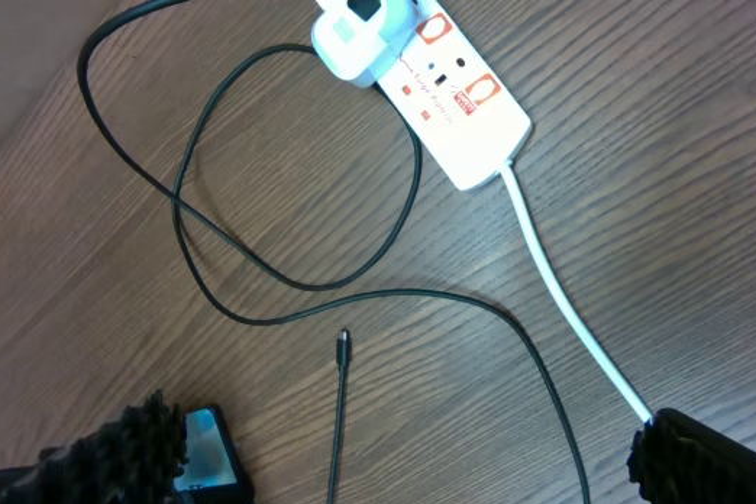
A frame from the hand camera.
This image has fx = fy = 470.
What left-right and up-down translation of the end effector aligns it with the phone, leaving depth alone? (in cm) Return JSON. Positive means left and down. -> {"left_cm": 17.0, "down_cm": 25.7}
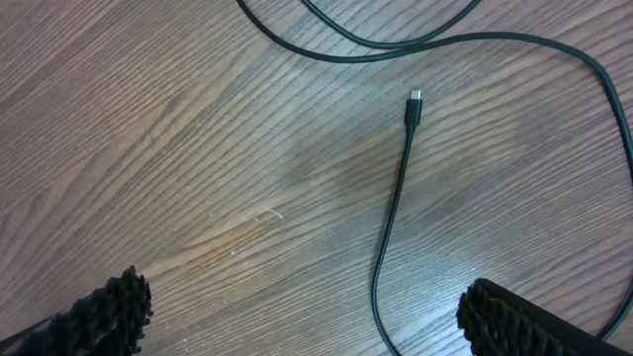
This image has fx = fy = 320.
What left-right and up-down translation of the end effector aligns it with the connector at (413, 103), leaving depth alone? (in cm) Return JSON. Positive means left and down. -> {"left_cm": -7.8, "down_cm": -1.9}
